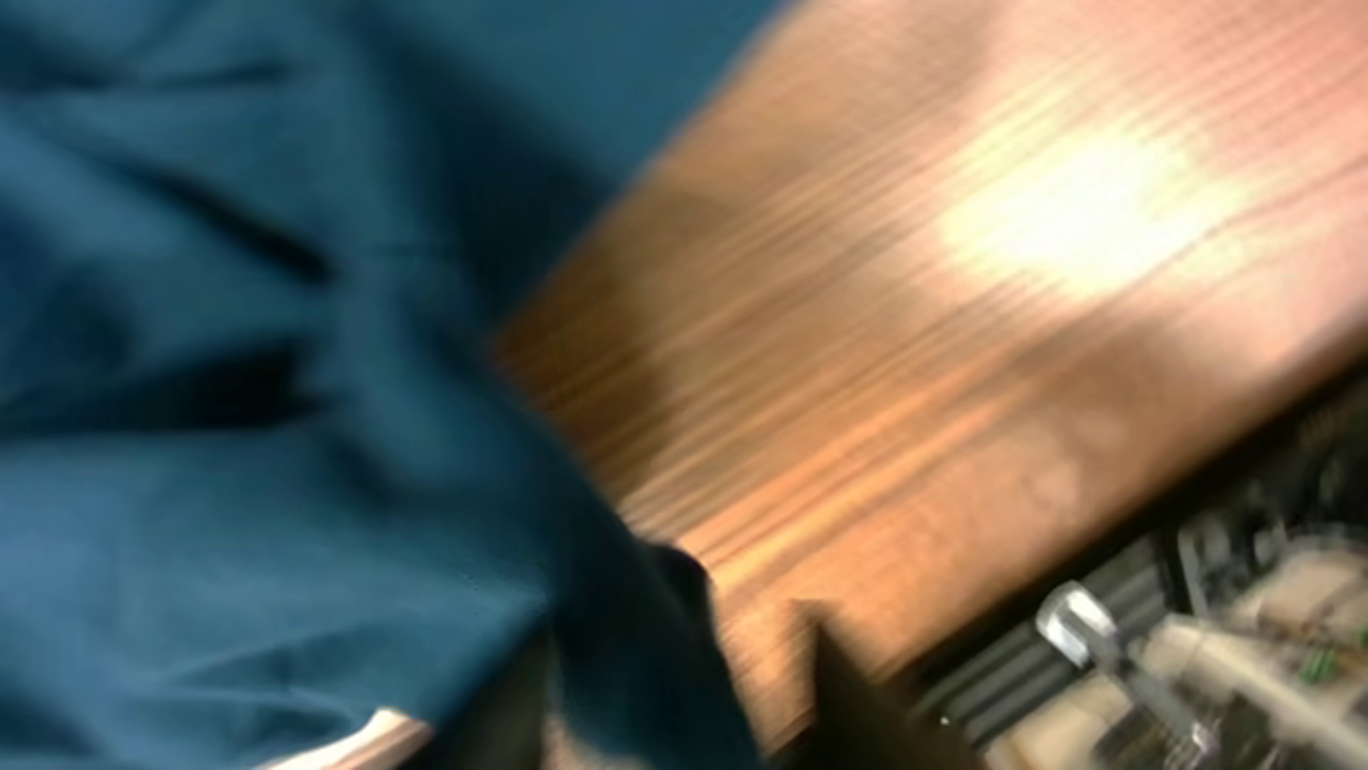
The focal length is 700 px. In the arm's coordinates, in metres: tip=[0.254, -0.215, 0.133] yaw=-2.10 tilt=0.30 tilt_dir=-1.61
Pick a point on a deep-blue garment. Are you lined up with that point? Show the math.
Deep-blue garment: at (311, 172)
Going straight down, the gripper lands at: (567, 355)
Error right in the picture ≈ -0.067 m
Error up in the picture ≈ 0.057 m
Picture right, in the arm's axes = (cos(yaw), sin(yaw)) = (cos(-2.10), sin(-2.10)) = (-0.505, -0.863)
Picture up, in the arm's axes = (-sin(yaw), cos(yaw)) = (0.863, -0.505)
Move = error right * picture right + error up * picture up = -0.067 * (-0.505, -0.863) + 0.057 * (0.863, -0.505) = (0.083, 0.029) m
New position = tip + move = (0.254, -0.215) + (0.083, 0.029) = (0.337, -0.186) m
Length of the move = sqrt(0.083^2 + 0.029^2) = 0.088 m
Lined up (within 0.02 m)? 0.088 >= 0.02, so no
